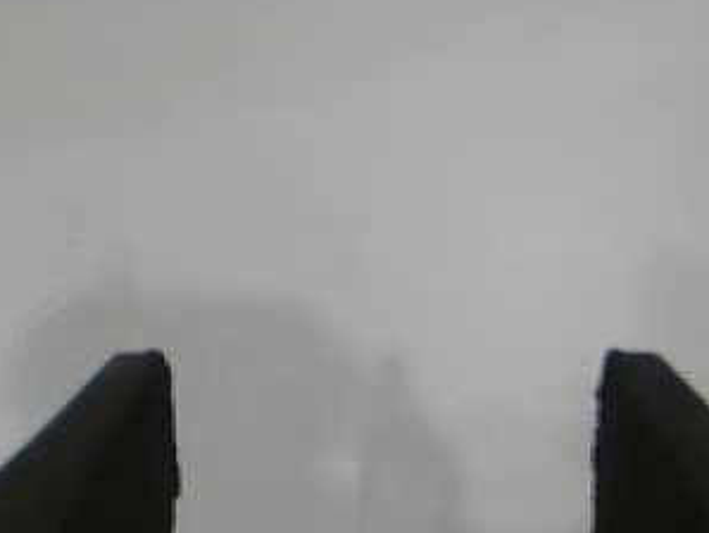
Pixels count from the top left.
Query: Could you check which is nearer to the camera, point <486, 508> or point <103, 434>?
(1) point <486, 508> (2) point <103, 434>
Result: 2
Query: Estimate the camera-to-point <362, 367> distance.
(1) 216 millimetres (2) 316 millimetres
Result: 2
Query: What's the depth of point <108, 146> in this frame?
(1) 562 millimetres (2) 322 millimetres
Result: 2
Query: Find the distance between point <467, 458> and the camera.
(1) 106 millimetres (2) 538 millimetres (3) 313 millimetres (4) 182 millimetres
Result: 3
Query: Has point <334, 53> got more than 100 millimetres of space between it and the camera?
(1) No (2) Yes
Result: 2
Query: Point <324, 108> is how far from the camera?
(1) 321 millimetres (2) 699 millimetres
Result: 1
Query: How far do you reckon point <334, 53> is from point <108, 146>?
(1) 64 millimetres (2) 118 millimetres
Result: 1
